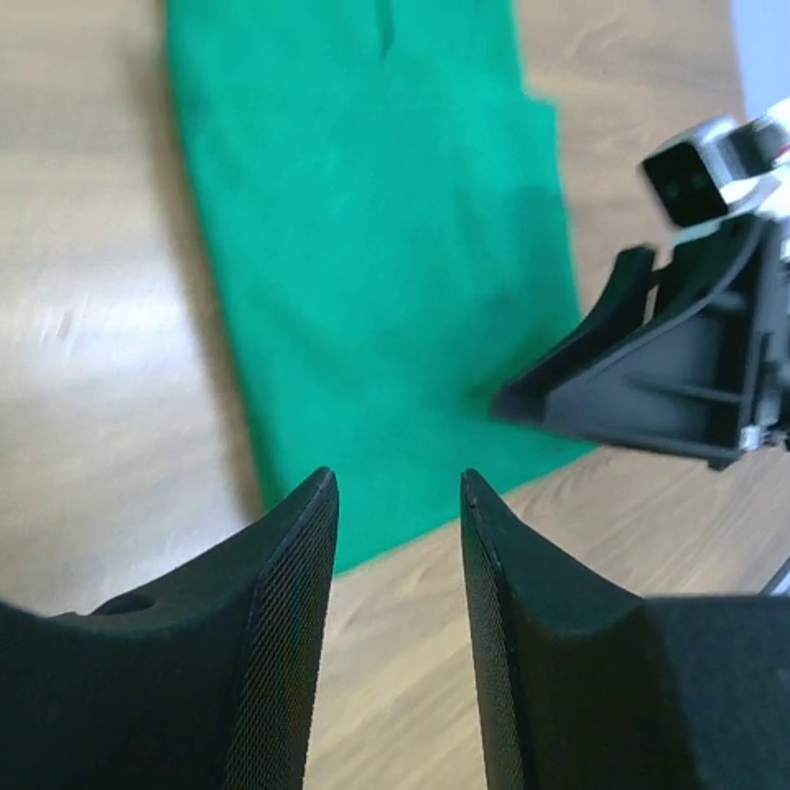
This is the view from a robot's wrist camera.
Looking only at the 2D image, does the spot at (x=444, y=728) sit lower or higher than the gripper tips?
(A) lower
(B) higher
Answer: A
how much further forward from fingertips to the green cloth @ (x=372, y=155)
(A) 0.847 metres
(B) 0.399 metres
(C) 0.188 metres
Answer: C
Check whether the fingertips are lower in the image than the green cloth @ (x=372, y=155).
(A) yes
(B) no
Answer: A
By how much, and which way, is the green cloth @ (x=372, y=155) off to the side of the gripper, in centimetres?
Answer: 1.6 centimetres left
